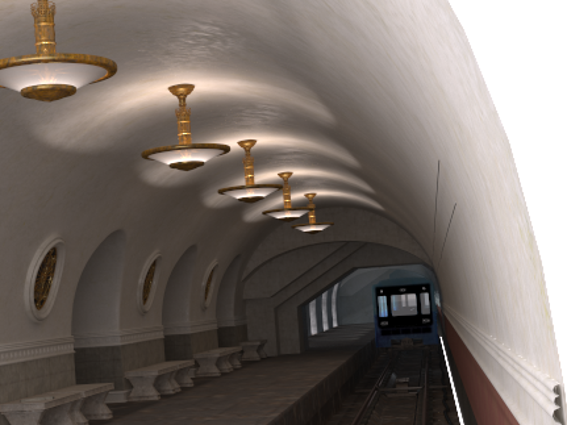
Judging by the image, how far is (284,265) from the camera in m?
33.1

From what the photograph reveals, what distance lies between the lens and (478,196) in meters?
4.94

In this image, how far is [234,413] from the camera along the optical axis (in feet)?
53.4

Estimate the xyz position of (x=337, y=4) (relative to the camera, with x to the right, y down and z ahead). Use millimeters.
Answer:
(275, -1077, 6134)

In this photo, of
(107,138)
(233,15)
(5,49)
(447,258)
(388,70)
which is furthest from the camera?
(107,138)

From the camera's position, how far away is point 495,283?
5.31m

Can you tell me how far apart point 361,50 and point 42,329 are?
10022mm

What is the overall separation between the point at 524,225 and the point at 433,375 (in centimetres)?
3343

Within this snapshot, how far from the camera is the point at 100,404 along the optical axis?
16.8 meters

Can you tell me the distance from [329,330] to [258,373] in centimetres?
3176

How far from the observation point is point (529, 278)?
349 centimetres

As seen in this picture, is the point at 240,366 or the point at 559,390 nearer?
the point at 559,390

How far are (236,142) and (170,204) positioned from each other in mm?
2755

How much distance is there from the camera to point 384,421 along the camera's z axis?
24.8 m

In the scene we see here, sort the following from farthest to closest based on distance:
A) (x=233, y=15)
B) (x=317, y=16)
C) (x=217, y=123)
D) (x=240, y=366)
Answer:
(x=240, y=366)
(x=217, y=123)
(x=233, y=15)
(x=317, y=16)

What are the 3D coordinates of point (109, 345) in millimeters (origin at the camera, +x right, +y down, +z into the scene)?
(-2980, 2285, 19836)

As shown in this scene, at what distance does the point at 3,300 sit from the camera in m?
14.3

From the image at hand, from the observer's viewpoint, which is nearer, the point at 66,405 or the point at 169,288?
the point at 66,405

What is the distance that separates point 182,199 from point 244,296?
12.9m

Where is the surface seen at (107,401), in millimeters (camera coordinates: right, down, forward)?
(-3019, 3253, 19774)

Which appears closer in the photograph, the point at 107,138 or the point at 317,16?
the point at 317,16

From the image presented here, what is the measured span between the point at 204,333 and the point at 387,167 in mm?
13694

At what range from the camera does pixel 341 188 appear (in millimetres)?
25746
